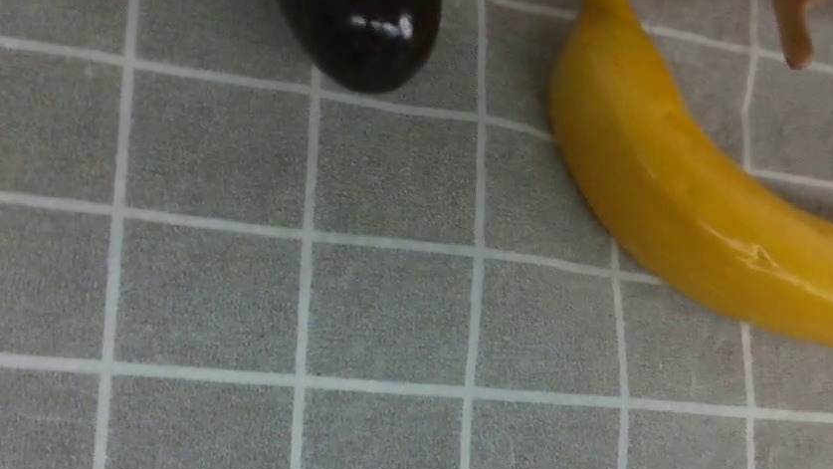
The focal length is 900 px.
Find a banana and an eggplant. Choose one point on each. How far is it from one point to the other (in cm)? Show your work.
Banana: at (732, 236), depth ≈ 25.8 cm
Eggplant: at (363, 32), depth ≈ 22.4 cm
Offset across the image ≈ 11.3 cm
Depth offset = 25.8 − 22.4 = 3.4 cm
Total distance = √(offset across the image² + depth offset²) = √(11.3² + 3.4²) = 11.8 cm
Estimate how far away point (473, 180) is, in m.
0.275
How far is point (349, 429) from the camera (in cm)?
24.9
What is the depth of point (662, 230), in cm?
26.1
